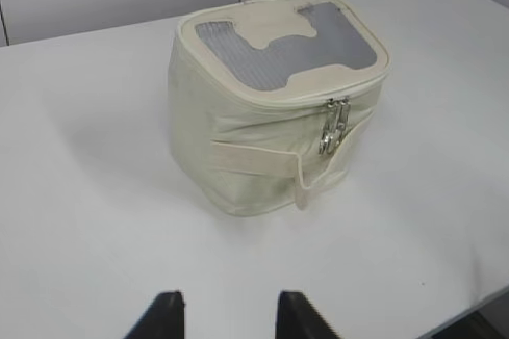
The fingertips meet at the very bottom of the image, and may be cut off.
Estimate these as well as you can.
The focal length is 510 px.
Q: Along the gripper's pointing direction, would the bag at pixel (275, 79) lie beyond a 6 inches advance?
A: yes
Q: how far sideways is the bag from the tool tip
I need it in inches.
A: right: 1.7 inches
